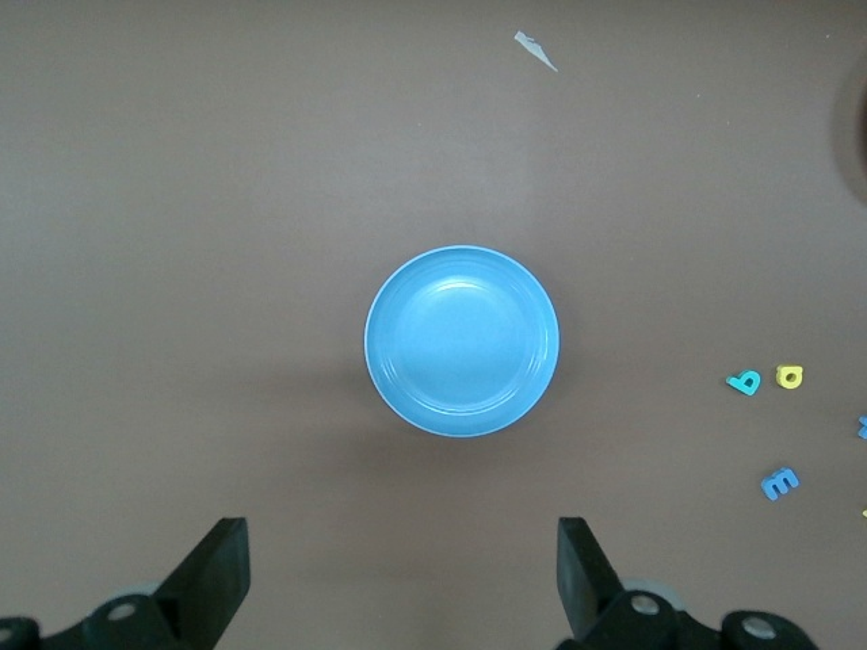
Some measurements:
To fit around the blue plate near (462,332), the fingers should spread 0.196 metres.
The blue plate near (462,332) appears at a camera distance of 0.550 metres.
